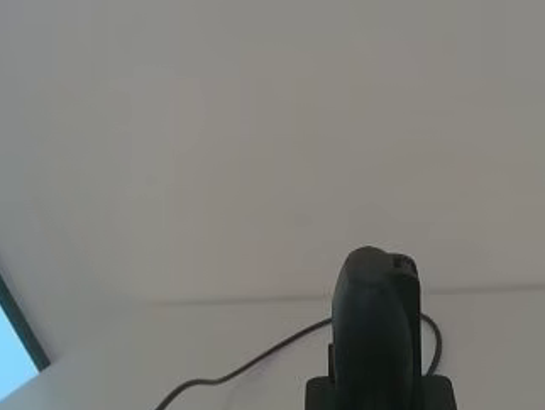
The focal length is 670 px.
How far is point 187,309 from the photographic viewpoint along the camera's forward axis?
0.801 meters

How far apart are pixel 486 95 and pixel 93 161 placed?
0.473 m

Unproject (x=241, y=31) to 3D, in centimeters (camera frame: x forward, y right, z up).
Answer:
(61.8, -2.6, 15.4)

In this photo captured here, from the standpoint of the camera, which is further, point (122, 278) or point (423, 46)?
point (122, 278)

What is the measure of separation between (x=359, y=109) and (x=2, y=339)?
1051 mm

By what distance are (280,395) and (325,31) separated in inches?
12.27

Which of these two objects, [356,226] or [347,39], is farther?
[356,226]

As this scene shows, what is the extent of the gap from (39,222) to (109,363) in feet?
0.894

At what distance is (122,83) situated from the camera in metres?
0.728

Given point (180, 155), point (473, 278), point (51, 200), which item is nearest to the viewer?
point (473, 278)

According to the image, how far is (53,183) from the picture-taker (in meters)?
0.871

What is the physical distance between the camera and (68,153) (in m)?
0.826

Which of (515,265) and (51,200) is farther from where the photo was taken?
(51,200)

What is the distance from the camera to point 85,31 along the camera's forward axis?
0.718 meters

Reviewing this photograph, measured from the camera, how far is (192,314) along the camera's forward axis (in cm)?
78.6

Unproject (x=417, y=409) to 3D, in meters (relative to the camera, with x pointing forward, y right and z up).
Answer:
(0.154, 0.035, -0.049)

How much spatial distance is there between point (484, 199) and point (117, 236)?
477 mm

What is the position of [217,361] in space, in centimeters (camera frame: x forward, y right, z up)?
(66.1, -5.4, -15.6)

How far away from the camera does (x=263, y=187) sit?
69.7 centimetres

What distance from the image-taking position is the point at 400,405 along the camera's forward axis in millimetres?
151

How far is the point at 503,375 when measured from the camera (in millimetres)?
472

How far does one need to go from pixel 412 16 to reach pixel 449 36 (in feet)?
0.110

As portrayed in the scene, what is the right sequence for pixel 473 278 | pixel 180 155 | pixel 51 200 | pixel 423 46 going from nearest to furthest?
pixel 423 46
pixel 473 278
pixel 180 155
pixel 51 200
